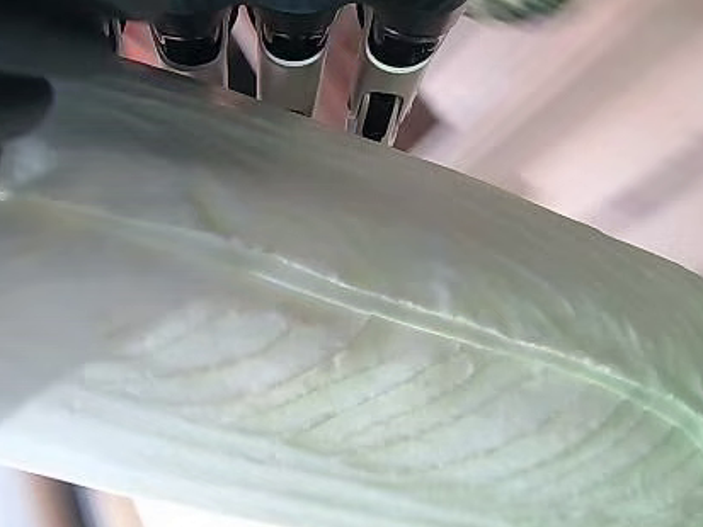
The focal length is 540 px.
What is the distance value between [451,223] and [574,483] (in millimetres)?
62

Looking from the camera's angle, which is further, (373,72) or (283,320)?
(373,72)

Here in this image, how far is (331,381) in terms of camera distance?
95 mm

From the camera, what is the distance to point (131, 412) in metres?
0.088

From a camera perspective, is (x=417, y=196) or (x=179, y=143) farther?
(x=417, y=196)

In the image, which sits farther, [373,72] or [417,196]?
[373,72]

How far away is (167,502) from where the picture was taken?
0.305 ft

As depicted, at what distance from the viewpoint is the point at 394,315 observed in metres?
0.094

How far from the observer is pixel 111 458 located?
3.49 inches

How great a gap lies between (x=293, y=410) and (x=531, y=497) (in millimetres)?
57

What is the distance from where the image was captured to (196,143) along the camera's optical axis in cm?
8.6

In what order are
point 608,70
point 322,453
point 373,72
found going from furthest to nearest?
point 608,70
point 373,72
point 322,453

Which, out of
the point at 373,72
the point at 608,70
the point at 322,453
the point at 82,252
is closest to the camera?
the point at 82,252

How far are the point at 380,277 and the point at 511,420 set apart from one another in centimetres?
4.2

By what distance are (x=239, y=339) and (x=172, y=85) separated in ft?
0.142

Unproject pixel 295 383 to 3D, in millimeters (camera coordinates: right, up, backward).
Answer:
(-10, -21, -93)

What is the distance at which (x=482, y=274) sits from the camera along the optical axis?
10.2cm

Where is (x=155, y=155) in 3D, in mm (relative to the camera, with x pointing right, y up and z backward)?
(-30, 17, -81)

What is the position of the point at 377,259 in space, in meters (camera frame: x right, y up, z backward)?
(0.004, 0.001, -0.093)

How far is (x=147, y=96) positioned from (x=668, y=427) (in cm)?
11.6

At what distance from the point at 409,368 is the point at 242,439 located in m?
0.033

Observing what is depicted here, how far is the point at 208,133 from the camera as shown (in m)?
0.088

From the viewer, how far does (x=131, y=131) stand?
0.267ft
